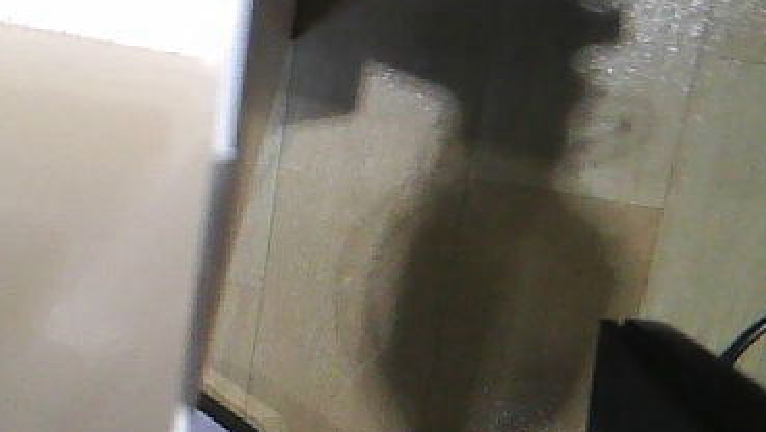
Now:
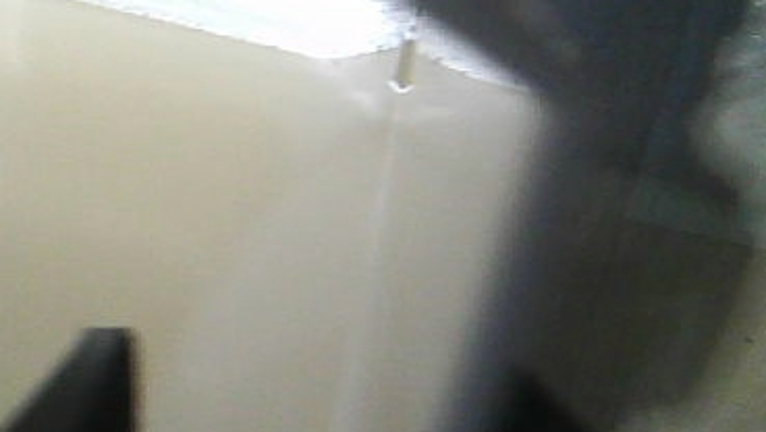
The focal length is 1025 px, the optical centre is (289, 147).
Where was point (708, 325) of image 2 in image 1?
[544, 262]
